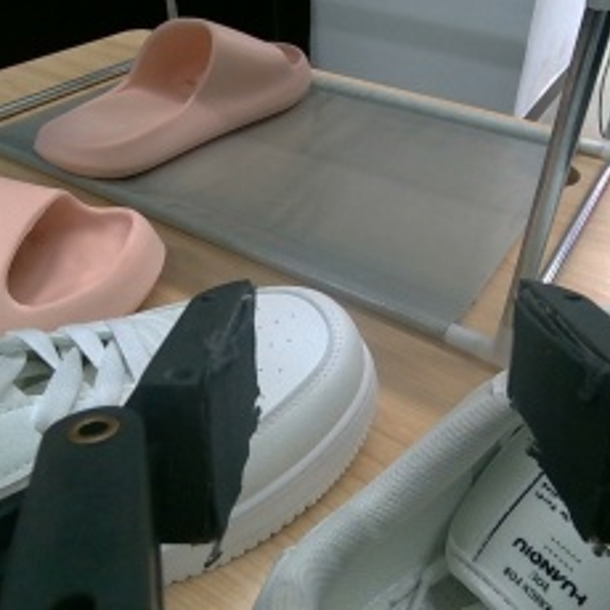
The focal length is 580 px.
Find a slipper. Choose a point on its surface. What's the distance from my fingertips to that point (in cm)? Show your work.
Where the fingertips would meet: pixel (381, 324), depth ≈ 11.2 cm
Slipper: pixel (213, 78), depth ≈ 44.0 cm
Ahead = object depth - fingertip depth = 44.0 - 11.2 = 32.8 cm
Right of the fingertips ≈ -10.2 cm
Down from the fingertips ≈ -16.9 cm
Distance = sqrt(ahead^2 + right^2 + down^2) = sqrt(32.8^2 + (-10.2)^2 + (-16.9)^2) = 38.3 cm
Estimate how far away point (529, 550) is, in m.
0.156
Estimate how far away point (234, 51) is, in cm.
44.7
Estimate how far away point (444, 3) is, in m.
1.669
